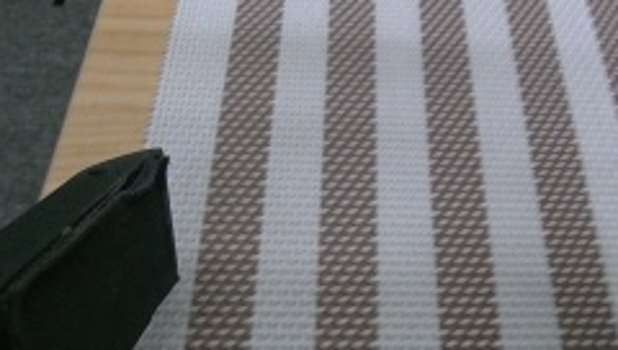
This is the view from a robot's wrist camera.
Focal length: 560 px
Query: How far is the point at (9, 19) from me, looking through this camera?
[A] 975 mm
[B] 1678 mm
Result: A
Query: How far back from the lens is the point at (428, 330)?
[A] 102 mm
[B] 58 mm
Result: A
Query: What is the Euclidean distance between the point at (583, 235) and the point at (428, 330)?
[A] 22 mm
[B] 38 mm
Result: B
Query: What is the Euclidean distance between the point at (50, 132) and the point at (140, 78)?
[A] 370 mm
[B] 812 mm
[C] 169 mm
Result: B
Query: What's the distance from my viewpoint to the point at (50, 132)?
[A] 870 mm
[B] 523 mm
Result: A
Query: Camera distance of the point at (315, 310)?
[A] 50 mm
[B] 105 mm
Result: B
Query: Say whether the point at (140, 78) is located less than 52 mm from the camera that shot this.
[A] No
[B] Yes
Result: A
